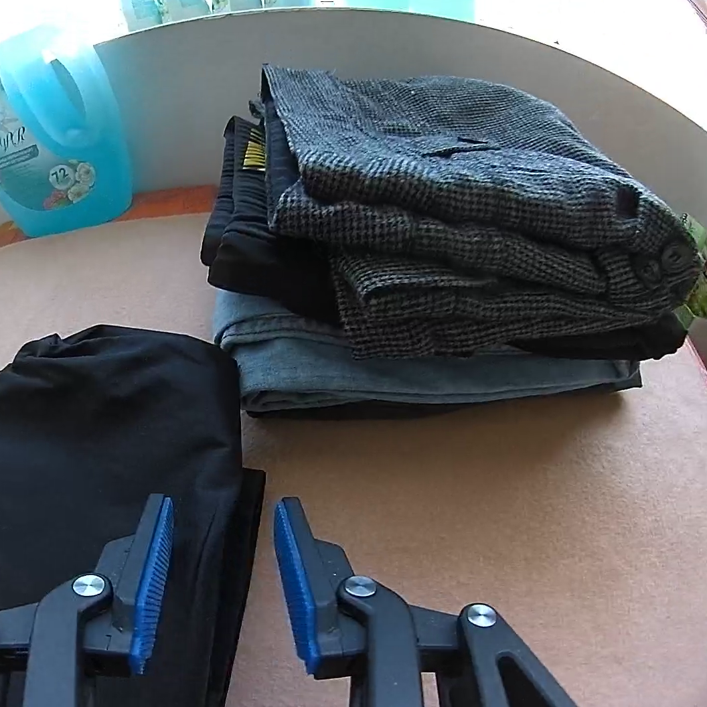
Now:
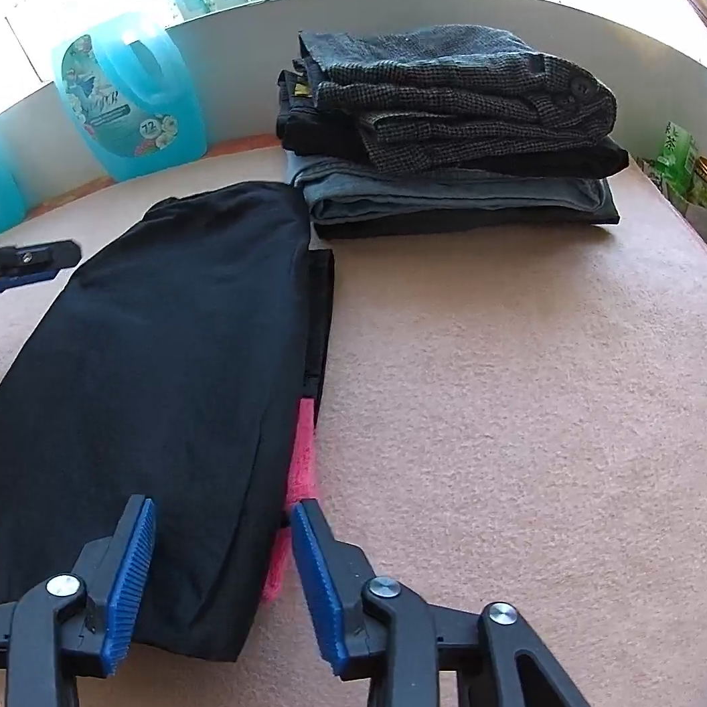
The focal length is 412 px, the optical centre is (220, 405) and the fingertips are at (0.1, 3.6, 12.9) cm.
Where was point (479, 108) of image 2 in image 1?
[533, 273]
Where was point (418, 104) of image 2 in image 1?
[443, 256]
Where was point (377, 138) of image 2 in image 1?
[364, 312]
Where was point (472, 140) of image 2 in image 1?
[507, 323]
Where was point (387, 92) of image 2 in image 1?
[397, 230]
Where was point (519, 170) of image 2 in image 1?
[548, 351]
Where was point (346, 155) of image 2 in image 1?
[304, 308]
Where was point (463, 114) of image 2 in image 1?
[507, 280]
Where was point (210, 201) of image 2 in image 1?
[97, 374]
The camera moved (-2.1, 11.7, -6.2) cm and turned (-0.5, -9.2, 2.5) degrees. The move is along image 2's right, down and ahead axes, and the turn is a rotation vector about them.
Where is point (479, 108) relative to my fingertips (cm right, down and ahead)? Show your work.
In image 1: (533, 273)
Lens distortion: too large to triangulate
Estimated depth: about 15.2 cm
Right of the camera: about 14.8 cm
Down from the camera: about -16.9 cm
Offset = (right, down, depth) - fingertips = (14.8, -16.9, 15.2) - (0.1, 3.6, 12.9) = (14.7, -20.5, 2.3) cm
If I closed now, would that point be between the fingertips? no
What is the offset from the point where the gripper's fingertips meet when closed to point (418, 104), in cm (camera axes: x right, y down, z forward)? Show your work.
In image 1: (443, 256)
Lens distortion: too large to triangulate
Estimated depth: about 16.5 cm
Right of the camera: about 11.1 cm
Down from the camera: about -17.0 cm
Offset = (right, down, depth) - fingertips = (11.1, -17.0, 16.5) - (0.1, 3.6, 12.9) = (11.0, -20.6, 3.6) cm
If I closed now, would that point be between the fingertips? no
